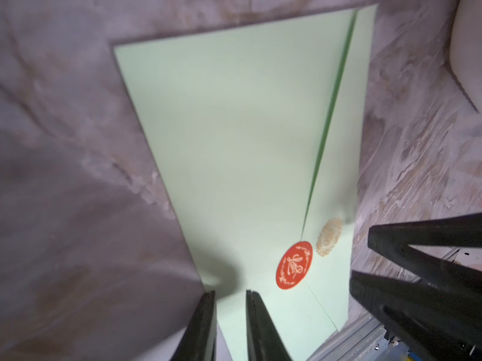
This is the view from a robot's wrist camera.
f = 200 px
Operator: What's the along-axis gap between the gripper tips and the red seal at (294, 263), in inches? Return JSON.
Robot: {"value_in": 1.1}
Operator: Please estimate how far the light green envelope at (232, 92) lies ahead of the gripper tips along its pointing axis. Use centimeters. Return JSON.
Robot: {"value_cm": 1.5}
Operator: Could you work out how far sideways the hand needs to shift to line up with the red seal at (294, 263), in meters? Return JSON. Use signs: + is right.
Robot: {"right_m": 0.038}
